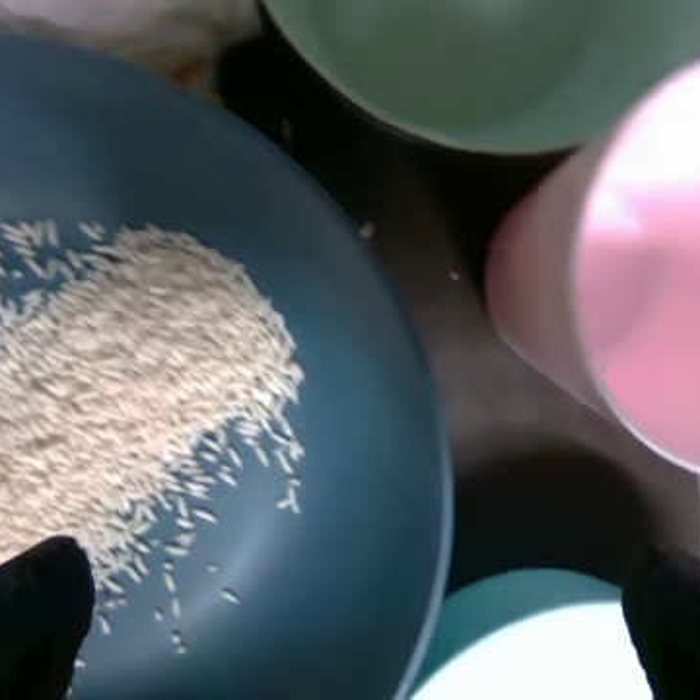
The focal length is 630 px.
Q: What translation, sideways and vertical only, points the jaws at the mint green bowl at pixel [496, 76] (m)? Format: JSON Positive means left and down.
A: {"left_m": -0.042, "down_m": -0.063}
Q: What is the remaining forward travel for the fingers to reach the mint green bowl at pixel [496, 76] (m)? Format: JSON
A: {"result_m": 0.128}
